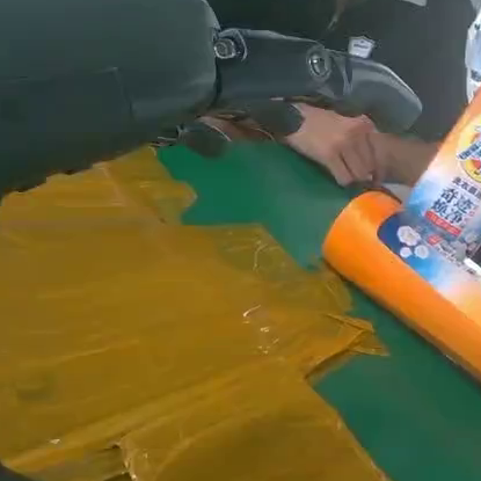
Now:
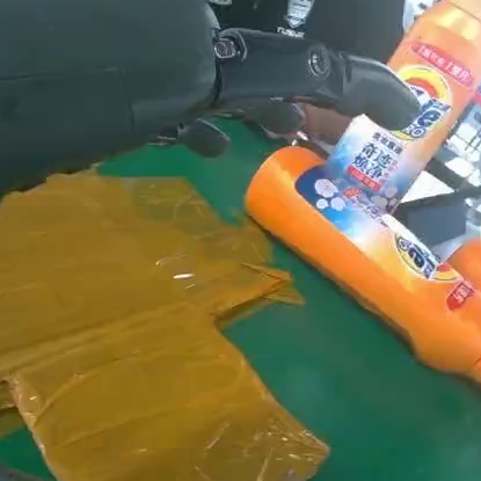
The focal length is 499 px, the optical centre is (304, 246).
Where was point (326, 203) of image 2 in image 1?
[409, 251]
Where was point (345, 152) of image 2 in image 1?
[423, 197]
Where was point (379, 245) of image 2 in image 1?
[467, 295]
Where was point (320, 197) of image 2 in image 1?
[403, 245]
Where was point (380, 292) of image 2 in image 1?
[469, 345]
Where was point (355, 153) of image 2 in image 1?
[433, 198]
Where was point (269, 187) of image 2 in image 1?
[349, 234]
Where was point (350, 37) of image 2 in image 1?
[411, 76]
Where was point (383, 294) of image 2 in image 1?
[472, 347]
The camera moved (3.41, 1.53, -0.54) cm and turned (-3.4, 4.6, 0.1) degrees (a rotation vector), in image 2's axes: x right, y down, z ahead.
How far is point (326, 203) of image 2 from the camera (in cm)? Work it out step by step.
Match in image 1: (409, 251)
Lens distortion: small
Corrected for the turn = (409, 251) rotated by (3.4, -4.6, -0.1) degrees = (368, 221)
Disparity in x = 368 − 326 = 42 px
Pixels from centre = 368 − 304 = 64 px
Depth = (focal length × move right − pixels from centre × move ahead) ÷ disparity = (499 × 3.41 − 64 × (-0.54)) ÷ 42 = (1701.59 − (-34.56)) ÷ 42 = 1736.15 ÷ 42 = 41.3 cm
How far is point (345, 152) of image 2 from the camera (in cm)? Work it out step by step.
Match in image 1: (423, 197)
Lens distortion: small
Corrected for the turn = (423, 197) rotated by (3.4, -4.6, -0.1) degrees = (382, 168)
Disparity in x = 382 − 345 = 37 px
Pixels from centre = 382 − 304 = 78 px
Depth = (focal length × move right − pixels from centre × move ahead) ÷ disparity = (499 × 3.41 − 78 × (-0.54)) ÷ 37 = (1701.59 − (-42.12)) ÷ 37 = 1743.71 ÷ 37 = 47.1 cm
